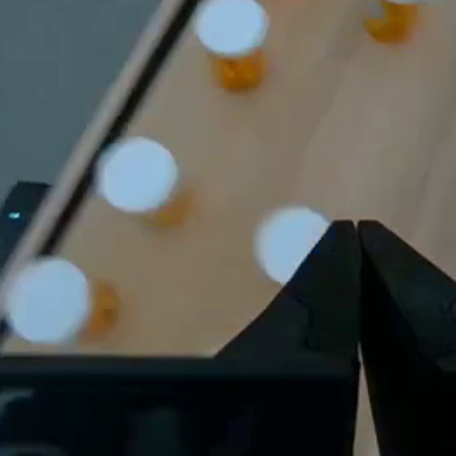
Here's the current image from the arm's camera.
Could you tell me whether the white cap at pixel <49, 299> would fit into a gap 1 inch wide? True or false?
false

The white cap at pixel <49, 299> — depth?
about 30.1 centimetres

